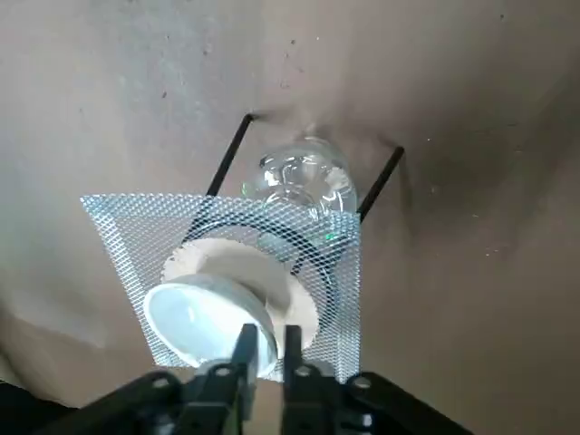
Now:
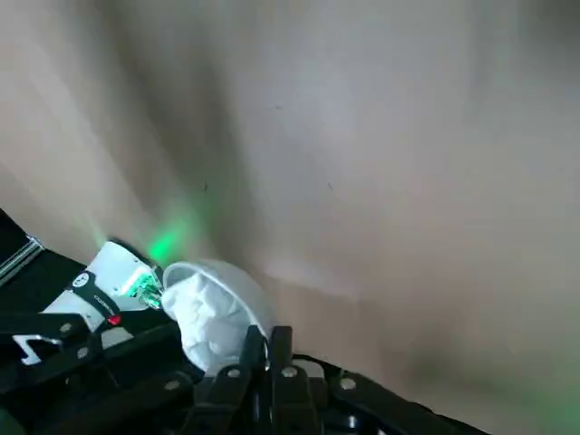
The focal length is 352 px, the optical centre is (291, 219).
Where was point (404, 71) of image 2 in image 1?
[83, 146]
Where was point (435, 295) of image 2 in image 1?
hidden
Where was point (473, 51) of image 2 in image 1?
[124, 142]
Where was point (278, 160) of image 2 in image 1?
[1, 203]
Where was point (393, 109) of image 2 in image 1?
[83, 175]
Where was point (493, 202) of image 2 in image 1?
hidden
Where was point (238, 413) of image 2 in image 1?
on the gripper
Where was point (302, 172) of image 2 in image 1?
[25, 218]
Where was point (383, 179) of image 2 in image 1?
[93, 234]
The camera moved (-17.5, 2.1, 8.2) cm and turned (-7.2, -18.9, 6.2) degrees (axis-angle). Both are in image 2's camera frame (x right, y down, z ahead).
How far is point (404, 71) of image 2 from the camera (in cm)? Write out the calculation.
Same point in image 1: (83, 146)
Lens distortion: small
Without the rotation = (83, 146) rotated by (7.2, 18.9, -6.2) degrees = (207, 126)
Parallax in x = 207 - 404 = -197 px
Pixels from centre = 207 - 291 = -84 px
Depth = (focal length · move right - pixels from centre · move ahead) / parallax = (352 · (-17.5) - (-84) · 8.2) / (-197) = (-6160 - (-688.8)) / (-197) = -5471.2 / (-197) = 27.8 cm
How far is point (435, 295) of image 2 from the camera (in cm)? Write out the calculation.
Same point in image 1: hidden, so can't triangulate
Depth by eye ≈ 44.4 cm
